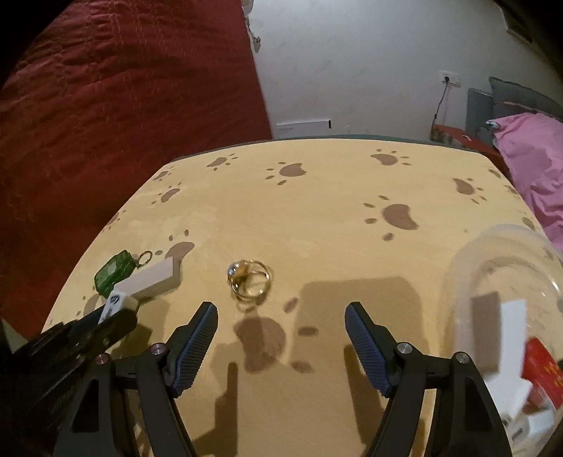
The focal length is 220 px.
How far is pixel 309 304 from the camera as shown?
0.16 meters

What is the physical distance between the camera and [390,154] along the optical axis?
0.29m

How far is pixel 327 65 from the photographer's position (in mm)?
1038

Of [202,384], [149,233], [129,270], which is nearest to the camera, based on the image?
[202,384]

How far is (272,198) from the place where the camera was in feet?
0.86

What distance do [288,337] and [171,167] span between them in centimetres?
48.9

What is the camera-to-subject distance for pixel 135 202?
37.0cm

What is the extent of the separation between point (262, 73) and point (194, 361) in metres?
1.68

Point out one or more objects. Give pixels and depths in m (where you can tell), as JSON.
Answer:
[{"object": "brown block", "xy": [487, 309]}, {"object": "red curtain", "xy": [123, 105], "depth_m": 0.341}, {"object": "white wall", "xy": [352, 63]}, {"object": "clear plastic bowl", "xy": [457, 266]}]

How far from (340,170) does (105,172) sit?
1.564 ft

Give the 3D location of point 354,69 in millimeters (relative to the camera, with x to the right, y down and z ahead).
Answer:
(472, -1184, 1012)

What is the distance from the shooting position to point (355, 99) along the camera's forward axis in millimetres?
1173

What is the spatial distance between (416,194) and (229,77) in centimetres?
107.5

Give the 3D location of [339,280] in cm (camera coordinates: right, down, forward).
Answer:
(4.5, 2.6, 16.8)

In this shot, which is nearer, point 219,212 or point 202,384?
point 202,384

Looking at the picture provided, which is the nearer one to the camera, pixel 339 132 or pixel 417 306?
pixel 417 306

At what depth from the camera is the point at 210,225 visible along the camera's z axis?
0.25 metres

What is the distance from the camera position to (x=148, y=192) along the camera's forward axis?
0.38 meters
